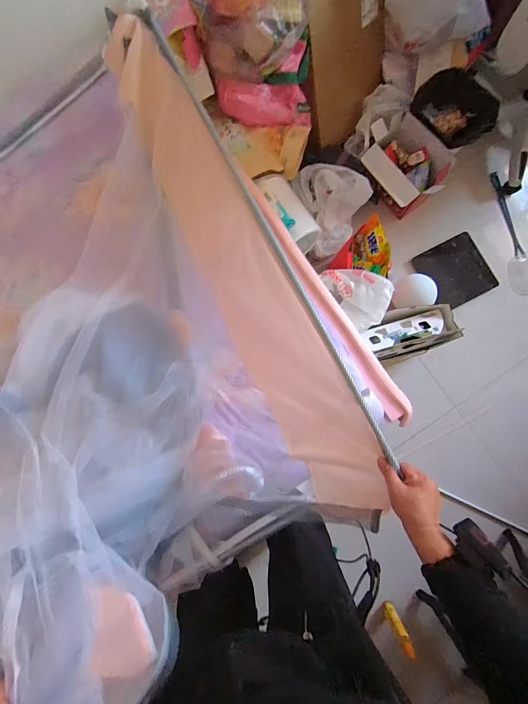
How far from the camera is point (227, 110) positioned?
1.025 m

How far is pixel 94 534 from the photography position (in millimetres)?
558

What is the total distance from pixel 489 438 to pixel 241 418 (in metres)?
1.204

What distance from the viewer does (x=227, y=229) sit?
2.371ft

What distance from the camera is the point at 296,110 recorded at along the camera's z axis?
1049 millimetres

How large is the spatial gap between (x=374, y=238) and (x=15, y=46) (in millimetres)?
1279

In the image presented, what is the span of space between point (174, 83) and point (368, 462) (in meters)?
0.946

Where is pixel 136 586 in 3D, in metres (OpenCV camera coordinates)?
(-0.248, 0.456, 0.600)

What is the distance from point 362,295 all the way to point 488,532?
3.400 feet

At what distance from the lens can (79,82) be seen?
0.853 metres

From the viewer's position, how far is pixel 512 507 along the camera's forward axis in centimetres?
129.2

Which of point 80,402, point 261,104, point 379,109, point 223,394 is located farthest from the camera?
point 379,109

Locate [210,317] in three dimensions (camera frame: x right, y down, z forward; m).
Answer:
(-0.135, -0.088, 0.781)

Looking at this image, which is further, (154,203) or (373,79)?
(373,79)

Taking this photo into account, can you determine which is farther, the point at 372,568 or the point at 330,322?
the point at 330,322

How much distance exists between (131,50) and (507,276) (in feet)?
4.892

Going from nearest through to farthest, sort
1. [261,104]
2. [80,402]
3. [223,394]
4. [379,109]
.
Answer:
[80,402] → [223,394] → [261,104] → [379,109]

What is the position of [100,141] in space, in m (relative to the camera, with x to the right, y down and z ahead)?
(-0.449, -0.580, 0.849)

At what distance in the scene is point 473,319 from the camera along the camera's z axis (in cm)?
133.9

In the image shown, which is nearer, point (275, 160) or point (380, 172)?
point (275, 160)

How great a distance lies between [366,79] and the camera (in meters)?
1.190

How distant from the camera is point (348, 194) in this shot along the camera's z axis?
1.146 m

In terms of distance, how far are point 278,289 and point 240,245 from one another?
0.507 feet
